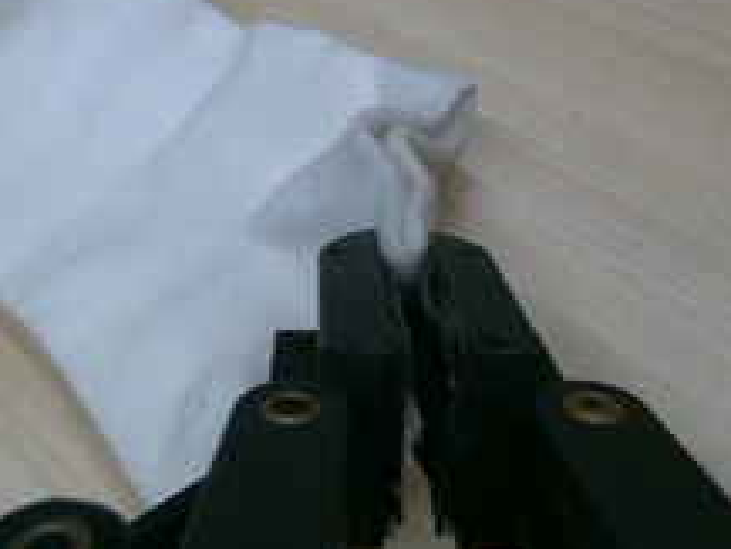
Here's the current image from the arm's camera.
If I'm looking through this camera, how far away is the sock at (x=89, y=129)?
15.8 cm
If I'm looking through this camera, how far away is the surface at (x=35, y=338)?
14.1 cm
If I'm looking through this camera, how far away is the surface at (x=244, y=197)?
13.3 cm
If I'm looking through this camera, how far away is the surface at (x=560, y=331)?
13.1 cm
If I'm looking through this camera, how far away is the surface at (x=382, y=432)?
7.8 cm
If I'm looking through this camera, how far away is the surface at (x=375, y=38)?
16.5 cm
